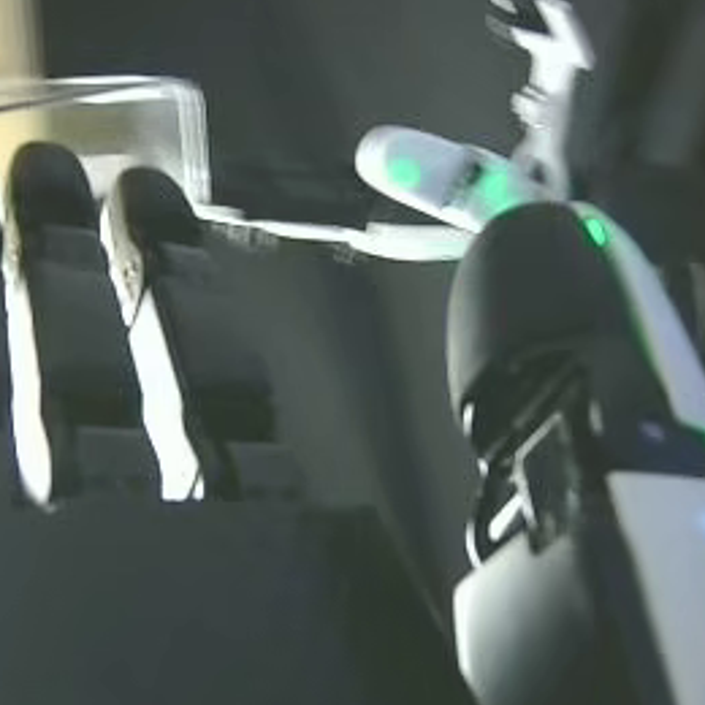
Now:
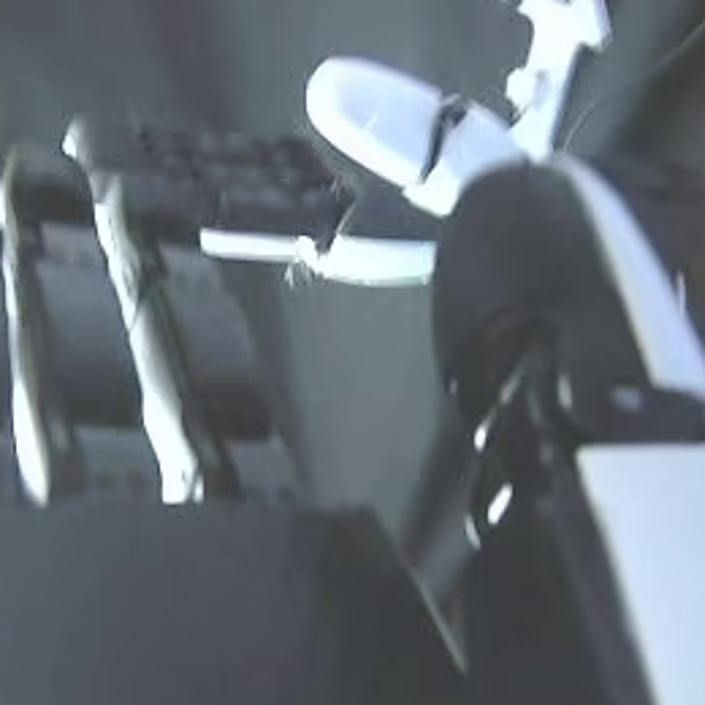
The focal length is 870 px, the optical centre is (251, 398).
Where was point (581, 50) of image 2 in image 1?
[576, 72]
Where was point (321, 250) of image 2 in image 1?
[363, 234]
